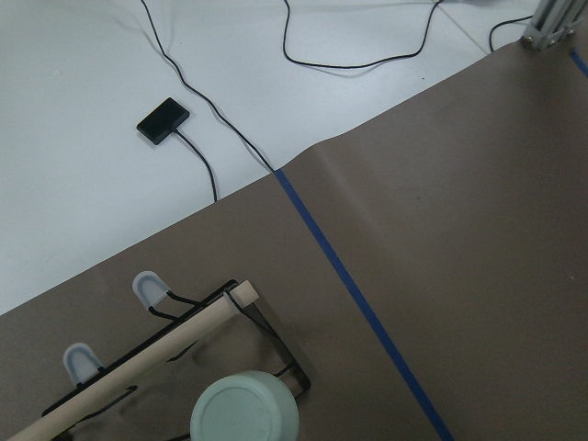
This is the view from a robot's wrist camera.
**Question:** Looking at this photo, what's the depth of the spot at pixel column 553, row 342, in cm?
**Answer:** approx. 41.6 centimeters

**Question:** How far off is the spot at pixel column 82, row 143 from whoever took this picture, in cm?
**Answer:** approx. 66.8 centimeters

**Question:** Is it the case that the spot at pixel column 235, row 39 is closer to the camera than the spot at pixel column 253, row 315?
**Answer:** no

